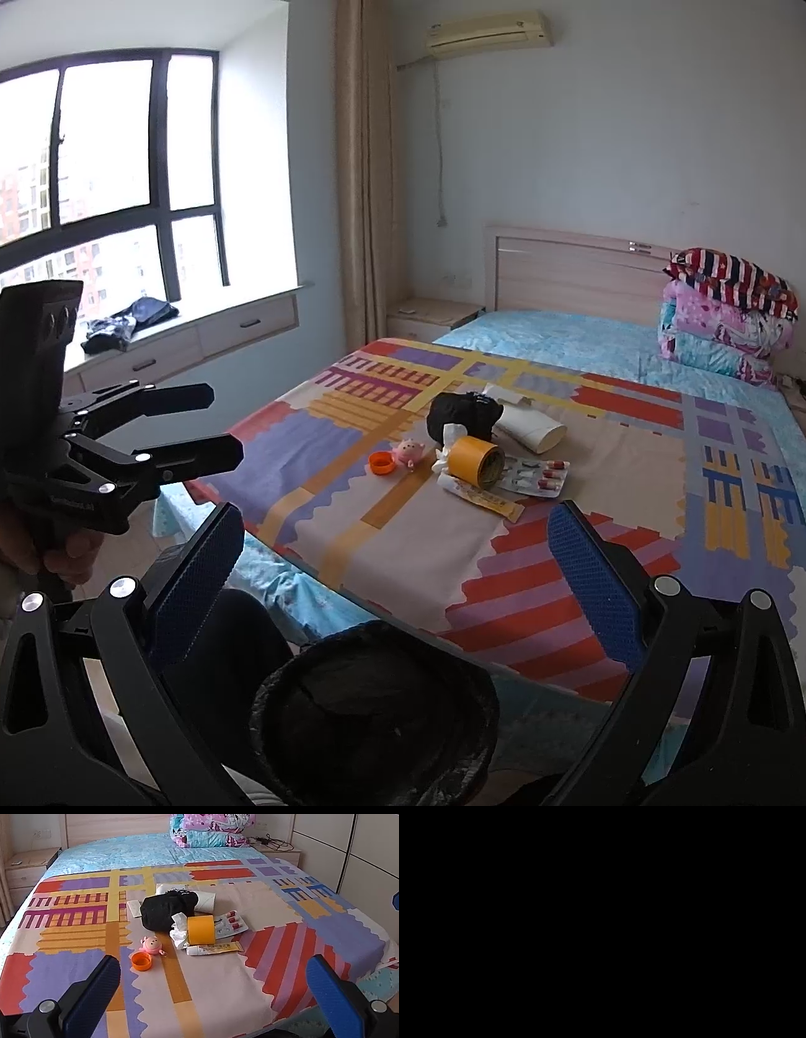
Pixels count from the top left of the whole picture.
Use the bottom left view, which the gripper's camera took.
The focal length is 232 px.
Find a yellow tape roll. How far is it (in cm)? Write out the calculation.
Pixel: (201, 931)
Edge pixels: (200, 916), (201, 945)
Size in the image = √((201 − 200)² + (945 − 916)²) = 29 px
Physical size ≈ 4.5 cm
Distance = focal length × physical size ÷ size in the image = 232 × 4.5 ÷ 29 = 36.0 cm
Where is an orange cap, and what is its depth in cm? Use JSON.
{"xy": [141, 961], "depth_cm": 32.4}
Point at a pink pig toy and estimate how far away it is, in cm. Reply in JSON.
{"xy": [152, 946], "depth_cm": 33.0}
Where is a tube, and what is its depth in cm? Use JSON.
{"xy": [214, 949], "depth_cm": 36.2}
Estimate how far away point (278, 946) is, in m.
0.388
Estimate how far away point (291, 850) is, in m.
2.201
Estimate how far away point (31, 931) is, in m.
0.332
